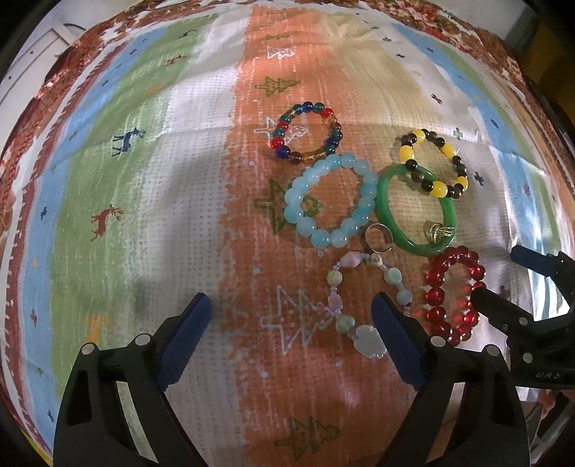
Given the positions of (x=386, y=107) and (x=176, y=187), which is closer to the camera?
(x=176, y=187)

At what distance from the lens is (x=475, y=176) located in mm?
156

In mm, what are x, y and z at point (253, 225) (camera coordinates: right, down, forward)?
(-23, -7, 130)

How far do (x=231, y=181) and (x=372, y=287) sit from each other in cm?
11.2

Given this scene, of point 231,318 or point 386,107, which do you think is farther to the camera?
point 386,107

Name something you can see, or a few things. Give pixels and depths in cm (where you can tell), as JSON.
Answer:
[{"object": "pastel bracelet", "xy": [363, 305]}, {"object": "patterned cloth", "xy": [151, 215], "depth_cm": 12.8}]

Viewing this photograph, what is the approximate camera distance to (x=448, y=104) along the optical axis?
185 mm

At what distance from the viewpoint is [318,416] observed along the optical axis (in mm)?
98

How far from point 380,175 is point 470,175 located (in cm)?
11.0

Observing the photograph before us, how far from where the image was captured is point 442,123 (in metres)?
0.172

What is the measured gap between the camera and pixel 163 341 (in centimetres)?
6.5

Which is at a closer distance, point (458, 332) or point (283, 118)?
point (458, 332)

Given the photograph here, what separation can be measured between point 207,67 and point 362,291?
0.889 feet

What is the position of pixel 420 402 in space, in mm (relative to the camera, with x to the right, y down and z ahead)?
(37, 47, 41)

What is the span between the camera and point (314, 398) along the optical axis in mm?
102

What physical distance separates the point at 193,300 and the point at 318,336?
7.0 centimetres

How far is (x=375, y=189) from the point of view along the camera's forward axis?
14.4 cm

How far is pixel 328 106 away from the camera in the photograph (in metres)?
0.169
